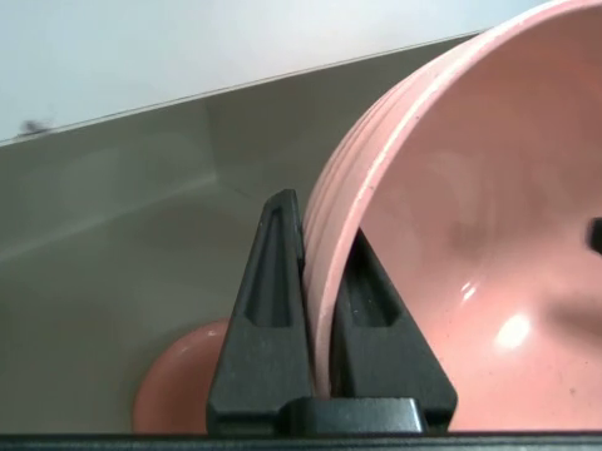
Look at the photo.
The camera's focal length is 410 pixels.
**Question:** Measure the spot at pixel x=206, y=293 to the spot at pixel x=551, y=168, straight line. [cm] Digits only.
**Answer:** 40

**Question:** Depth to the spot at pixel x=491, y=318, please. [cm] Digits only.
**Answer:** 17

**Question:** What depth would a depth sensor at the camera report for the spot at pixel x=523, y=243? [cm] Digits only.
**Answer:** 17

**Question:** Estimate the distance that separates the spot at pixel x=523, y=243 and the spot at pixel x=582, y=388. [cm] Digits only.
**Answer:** 6

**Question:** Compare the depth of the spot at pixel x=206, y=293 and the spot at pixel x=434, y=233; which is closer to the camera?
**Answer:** spot at pixel x=434, y=233

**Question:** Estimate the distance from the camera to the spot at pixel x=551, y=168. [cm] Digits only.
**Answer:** 16

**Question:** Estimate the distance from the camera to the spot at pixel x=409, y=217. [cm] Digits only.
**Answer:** 16

